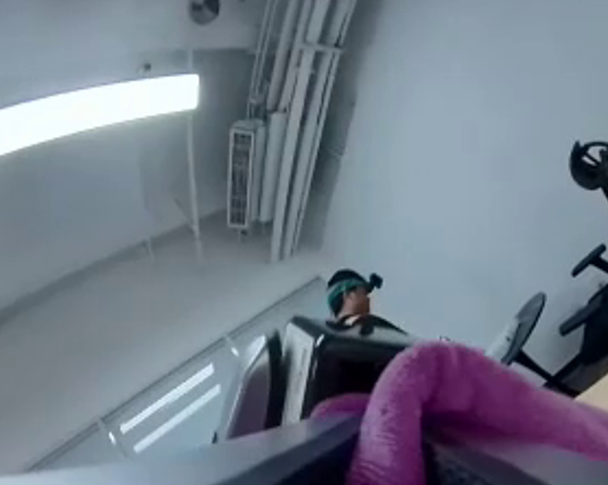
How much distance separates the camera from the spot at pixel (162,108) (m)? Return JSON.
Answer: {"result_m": 1.71}
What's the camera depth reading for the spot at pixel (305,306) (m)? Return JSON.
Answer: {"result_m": 2.87}
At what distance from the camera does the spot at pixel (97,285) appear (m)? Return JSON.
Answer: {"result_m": 2.68}
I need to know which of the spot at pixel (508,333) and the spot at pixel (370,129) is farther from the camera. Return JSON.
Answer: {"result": "spot at pixel (370,129)"}
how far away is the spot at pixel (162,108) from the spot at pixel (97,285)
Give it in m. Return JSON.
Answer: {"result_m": 1.73}
